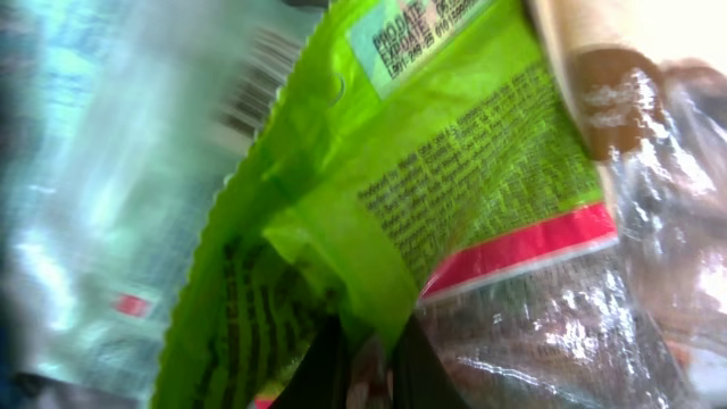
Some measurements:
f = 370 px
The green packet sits 2 inches from the gripper's fingertips.
